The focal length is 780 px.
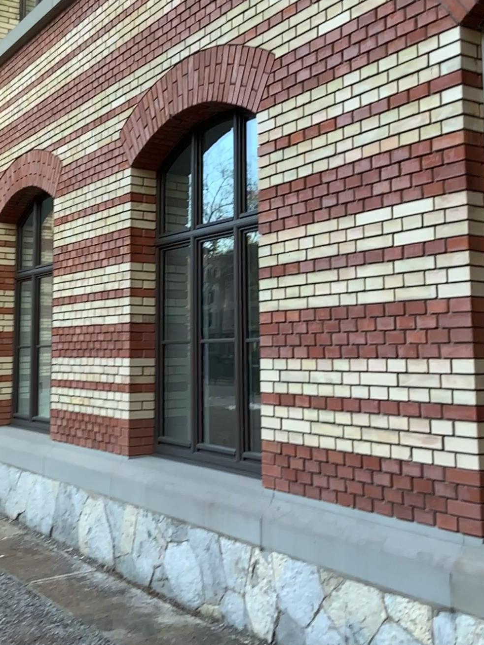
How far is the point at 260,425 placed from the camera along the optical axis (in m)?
4.85

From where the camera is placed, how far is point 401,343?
12.9ft

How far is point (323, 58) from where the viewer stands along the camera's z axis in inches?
173

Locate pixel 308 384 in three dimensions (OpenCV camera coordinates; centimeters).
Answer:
(37, 34, 447)

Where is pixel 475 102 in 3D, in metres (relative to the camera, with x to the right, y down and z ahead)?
(1.12, -1.05, 3.75)

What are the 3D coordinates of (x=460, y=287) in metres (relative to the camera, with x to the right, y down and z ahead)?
(1.02, -0.16, 3.73)

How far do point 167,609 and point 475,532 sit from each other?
220cm

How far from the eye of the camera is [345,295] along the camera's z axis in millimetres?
4240

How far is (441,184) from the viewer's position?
376 cm

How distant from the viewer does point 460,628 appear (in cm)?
352

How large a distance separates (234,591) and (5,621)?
55.1 inches

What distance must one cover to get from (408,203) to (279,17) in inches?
64.1

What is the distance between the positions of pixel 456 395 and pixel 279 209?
161cm

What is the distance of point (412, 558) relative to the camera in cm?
376

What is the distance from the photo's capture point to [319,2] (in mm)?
4431

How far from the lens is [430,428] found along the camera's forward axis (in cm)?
383
